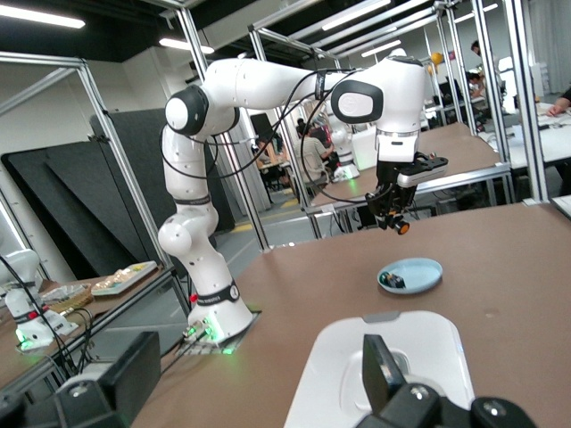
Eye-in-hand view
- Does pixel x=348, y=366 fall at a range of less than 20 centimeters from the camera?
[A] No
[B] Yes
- A
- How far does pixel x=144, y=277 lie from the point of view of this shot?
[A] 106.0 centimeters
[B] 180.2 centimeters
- B
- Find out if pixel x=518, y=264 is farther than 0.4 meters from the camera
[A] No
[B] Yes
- B
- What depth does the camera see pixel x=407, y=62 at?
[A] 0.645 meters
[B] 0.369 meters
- A
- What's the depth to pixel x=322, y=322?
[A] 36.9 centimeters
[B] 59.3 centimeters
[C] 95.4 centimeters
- C
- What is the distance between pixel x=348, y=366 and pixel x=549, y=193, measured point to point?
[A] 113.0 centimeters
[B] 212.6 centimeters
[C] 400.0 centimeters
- A
